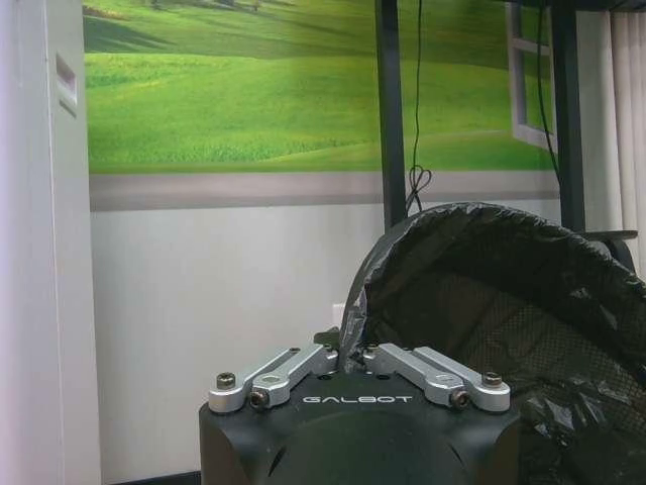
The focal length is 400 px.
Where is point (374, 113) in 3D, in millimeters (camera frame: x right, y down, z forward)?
(134, -363, 1056)

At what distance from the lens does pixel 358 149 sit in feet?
3.432

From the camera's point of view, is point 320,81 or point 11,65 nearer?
point 11,65

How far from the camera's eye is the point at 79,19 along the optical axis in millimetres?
667

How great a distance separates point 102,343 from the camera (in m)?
0.912

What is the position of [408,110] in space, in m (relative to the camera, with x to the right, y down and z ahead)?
(0.227, -0.377, 1.075)

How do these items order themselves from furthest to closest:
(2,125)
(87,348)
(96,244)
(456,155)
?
(456,155) > (96,244) > (87,348) > (2,125)

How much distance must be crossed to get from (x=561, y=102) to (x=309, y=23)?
2.317 feet

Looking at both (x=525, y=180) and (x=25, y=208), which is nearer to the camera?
(x=25, y=208)

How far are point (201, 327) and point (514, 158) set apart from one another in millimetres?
982

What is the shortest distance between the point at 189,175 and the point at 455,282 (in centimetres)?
81.9

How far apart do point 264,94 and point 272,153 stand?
0.149 metres

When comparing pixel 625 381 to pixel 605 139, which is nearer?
pixel 625 381

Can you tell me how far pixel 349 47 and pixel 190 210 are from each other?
23.39 inches

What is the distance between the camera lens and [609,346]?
10.38 inches

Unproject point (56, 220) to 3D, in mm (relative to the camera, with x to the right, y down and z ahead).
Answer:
(-370, -40, 541)

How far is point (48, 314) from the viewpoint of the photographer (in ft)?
1.666

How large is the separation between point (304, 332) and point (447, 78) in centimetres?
80.2

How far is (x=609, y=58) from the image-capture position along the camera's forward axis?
106.0 cm

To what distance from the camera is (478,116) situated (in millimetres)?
1123

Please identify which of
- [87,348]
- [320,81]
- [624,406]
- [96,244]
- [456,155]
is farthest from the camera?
[456,155]

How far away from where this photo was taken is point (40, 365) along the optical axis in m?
0.479

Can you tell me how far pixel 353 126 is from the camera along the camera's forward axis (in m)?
1.043
